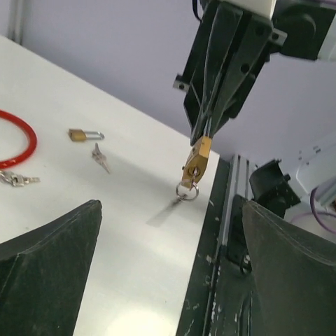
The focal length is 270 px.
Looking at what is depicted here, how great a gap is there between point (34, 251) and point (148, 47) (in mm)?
737

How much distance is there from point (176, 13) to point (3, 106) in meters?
0.453

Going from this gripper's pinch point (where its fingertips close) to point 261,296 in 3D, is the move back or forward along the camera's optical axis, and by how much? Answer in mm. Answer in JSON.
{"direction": "back", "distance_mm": 31}

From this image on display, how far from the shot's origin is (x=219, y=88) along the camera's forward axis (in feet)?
0.792

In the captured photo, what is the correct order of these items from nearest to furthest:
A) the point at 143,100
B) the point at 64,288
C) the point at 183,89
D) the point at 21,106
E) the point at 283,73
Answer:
1. the point at 64,288
2. the point at 183,89
3. the point at 21,106
4. the point at 283,73
5. the point at 143,100

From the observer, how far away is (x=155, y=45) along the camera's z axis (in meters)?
0.725

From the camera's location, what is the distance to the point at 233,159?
2.594ft

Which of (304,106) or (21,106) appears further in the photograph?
(304,106)

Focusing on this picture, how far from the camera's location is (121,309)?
33.6 cm

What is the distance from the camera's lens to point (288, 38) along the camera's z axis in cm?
29.6

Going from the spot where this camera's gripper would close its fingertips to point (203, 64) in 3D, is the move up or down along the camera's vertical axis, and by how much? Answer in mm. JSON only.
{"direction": "up", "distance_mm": 122}

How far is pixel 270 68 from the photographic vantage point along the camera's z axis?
68.0 centimetres

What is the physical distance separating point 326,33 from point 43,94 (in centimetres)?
57.1

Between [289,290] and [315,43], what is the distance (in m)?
0.312

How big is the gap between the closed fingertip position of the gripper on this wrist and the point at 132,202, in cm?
34.5

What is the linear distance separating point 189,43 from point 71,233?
693 mm

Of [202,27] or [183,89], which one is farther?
[183,89]

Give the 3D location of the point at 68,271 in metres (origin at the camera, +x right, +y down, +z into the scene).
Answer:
(-0.039, 0.041, 0.108)

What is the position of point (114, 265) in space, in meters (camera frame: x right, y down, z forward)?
(-0.074, 0.136, 0.378)

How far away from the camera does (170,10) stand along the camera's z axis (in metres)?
0.677

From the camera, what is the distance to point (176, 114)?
0.803 m

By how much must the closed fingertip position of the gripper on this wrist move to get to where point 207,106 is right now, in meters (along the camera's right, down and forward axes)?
(0.033, -0.075, 0.088)

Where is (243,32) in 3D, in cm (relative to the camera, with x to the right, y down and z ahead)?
(6.7, -12.0, 23.8)

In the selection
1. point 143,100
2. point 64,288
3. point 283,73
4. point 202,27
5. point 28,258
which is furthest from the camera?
point 143,100

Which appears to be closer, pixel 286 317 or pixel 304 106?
pixel 286 317

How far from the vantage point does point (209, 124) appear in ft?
0.771

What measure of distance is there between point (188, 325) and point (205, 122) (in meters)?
0.290
